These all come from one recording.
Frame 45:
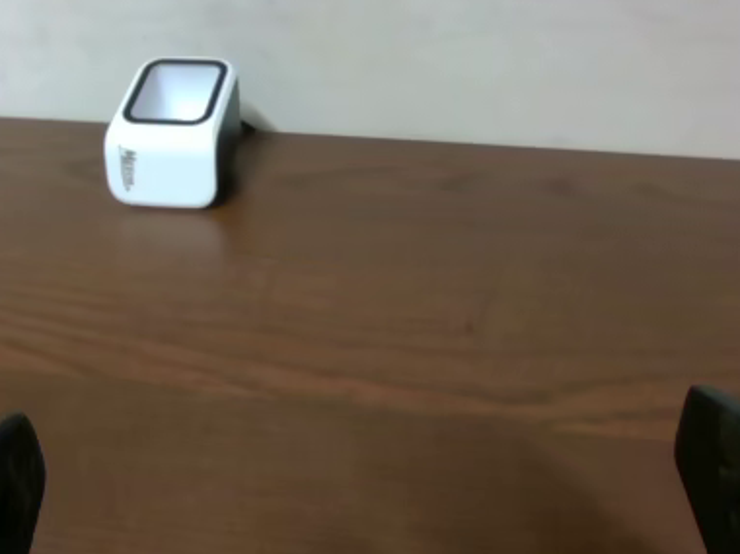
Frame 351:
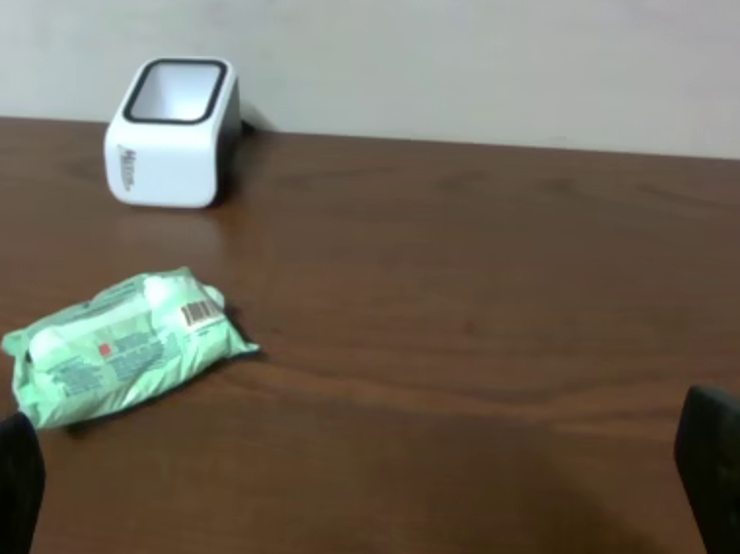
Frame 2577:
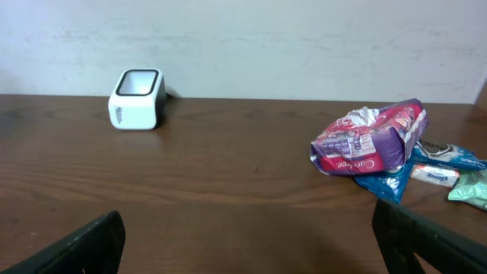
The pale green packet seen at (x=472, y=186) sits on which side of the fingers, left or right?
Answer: Right
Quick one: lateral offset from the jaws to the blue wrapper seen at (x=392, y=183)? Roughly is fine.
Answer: Right: 20 centimetres
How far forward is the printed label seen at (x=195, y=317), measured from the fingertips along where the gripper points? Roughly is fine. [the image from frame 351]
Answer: 21 centimetres
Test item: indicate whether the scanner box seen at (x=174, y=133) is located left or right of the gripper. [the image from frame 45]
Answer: Left
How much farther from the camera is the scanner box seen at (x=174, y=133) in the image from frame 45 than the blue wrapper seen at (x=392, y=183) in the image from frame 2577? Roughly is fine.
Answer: 15 centimetres
